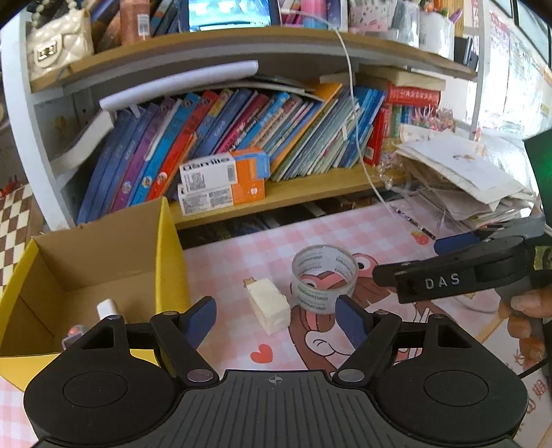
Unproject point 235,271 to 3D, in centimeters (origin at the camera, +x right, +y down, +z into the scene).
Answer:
(-6.0, 4.9, 36.9)

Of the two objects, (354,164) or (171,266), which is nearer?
(171,266)

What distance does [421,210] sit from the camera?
18.95 inches

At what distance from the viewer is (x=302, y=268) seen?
34.9 cm

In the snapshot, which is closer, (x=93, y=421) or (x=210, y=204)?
(x=93, y=421)

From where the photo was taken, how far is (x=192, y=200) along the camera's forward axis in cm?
40.1

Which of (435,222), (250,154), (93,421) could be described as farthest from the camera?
(435,222)

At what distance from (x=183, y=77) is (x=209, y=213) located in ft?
0.737

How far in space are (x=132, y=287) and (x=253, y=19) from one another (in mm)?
447

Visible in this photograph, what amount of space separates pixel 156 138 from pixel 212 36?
19.2cm

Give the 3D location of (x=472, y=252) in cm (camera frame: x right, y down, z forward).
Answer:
(11.5, 0.8, 11.9)

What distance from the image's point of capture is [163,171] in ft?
1.344

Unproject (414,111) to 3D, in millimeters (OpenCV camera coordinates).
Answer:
(350, -323, 532)

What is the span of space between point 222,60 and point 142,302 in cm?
50.7

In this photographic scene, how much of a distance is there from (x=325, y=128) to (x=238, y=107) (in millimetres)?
178

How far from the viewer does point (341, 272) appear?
349 mm

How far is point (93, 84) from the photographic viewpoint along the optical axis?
30.4 centimetres

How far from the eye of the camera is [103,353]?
0.199 ft

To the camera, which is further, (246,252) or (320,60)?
(320,60)

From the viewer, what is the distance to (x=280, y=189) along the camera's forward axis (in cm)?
47.6

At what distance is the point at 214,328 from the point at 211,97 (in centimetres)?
35.3

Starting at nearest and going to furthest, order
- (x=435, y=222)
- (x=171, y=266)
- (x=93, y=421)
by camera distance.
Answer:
(x=93, y=421)
(x=171, y=266)
(x=435, y=222)

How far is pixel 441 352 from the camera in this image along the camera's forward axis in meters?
0.061
